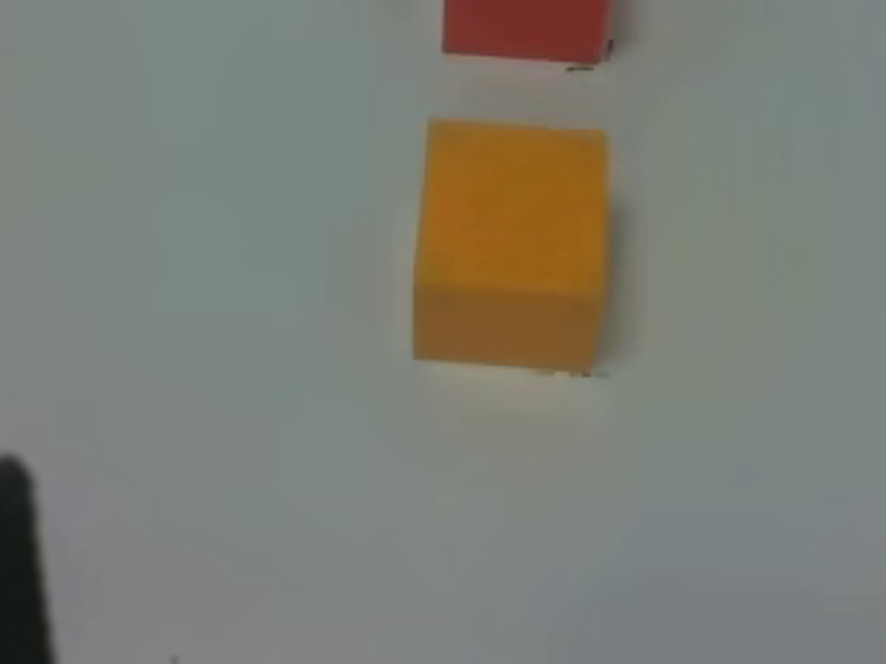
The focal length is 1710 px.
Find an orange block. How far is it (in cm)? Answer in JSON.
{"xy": [510, 254], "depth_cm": 36.4}
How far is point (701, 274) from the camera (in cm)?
40.8
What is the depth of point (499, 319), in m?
0.372
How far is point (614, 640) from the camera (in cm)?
35.9
